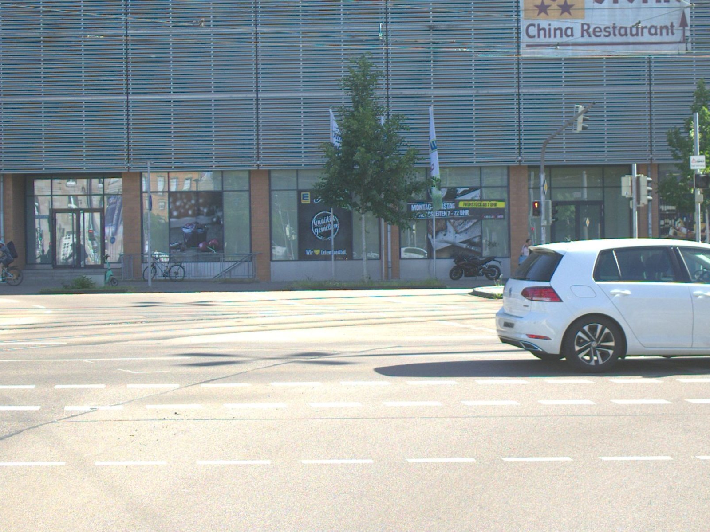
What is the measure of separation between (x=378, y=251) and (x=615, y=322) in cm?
4688

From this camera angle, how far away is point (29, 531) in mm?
7831

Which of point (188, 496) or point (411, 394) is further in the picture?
point (411, 394)

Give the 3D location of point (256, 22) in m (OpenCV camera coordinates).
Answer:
(-4.05, -9.96, 62.40)

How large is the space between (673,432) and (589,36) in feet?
170

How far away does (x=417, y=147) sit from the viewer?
6234 cm

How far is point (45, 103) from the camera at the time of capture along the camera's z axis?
6273cm

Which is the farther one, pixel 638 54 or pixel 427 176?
pixel 638 54

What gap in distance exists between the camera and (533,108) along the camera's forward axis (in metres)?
62.3

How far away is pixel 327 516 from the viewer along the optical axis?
8.44 m

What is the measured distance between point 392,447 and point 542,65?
52622 millimetres

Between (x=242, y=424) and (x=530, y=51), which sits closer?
(x=242, y=424)

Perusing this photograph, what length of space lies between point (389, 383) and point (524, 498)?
6067 millimetres

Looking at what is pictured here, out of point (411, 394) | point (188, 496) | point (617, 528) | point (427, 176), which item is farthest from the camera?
point (427, 176)

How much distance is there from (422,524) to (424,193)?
4664 centimetres

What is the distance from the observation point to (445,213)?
6307 centimetres

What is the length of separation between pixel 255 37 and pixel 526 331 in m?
47.8

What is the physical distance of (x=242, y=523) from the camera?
8204mm

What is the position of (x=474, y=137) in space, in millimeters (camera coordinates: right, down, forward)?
(4889, -5221, 62332)

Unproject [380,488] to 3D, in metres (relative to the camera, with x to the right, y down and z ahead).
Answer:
(0.16, 1.36, 9.32)

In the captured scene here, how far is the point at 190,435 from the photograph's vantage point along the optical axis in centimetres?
1159

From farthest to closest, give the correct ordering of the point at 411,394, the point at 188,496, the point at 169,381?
the point at 169,381 → the point at 411,394 → the point at 188,496

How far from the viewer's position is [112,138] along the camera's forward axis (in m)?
62.6
